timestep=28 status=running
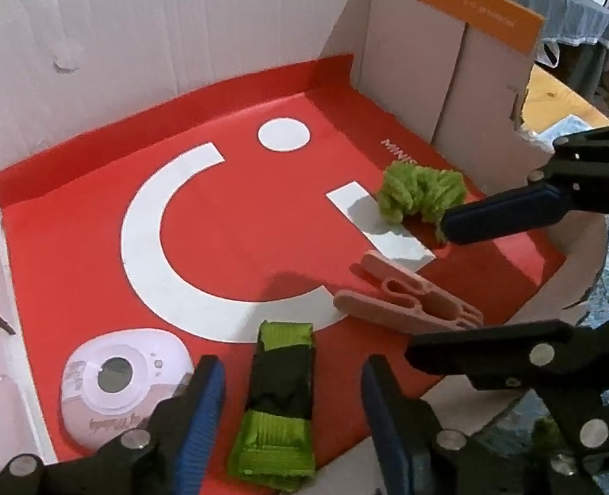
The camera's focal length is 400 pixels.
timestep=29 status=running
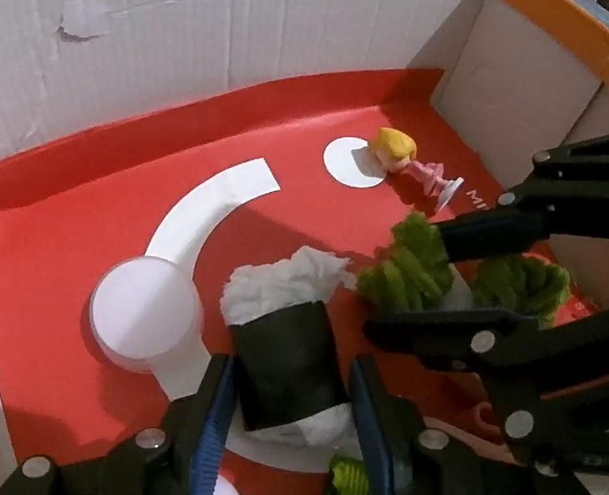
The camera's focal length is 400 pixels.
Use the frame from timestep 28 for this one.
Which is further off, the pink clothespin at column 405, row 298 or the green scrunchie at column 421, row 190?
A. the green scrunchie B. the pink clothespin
A. the green scrunchie
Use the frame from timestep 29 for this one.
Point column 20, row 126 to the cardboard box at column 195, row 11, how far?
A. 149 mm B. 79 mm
B. 79 mm
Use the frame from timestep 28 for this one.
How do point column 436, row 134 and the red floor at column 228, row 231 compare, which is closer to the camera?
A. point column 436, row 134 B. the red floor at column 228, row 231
B. the red floor at column 228, row 231
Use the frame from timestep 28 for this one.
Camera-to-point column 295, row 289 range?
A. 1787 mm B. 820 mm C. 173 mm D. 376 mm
C. 173 mm
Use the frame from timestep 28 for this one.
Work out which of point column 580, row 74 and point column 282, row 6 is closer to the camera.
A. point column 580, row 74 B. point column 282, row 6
B. point column 282, row 6
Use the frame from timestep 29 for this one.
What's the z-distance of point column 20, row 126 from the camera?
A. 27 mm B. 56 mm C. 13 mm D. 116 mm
D. 116 mm
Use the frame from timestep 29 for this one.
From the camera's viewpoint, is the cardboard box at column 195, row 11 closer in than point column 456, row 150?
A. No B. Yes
B. Yes
